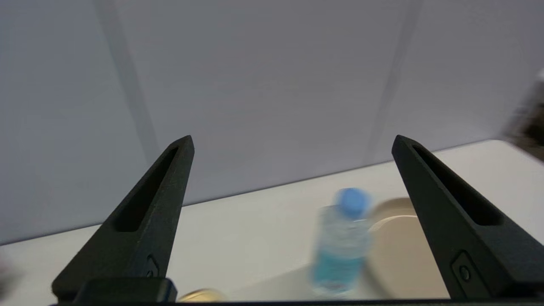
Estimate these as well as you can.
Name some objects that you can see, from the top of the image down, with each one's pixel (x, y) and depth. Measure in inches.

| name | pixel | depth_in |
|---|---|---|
| clear plastic bottle | [344, 242] | 11.6 |
| beige round plate | [400, 258] | 16.6 |

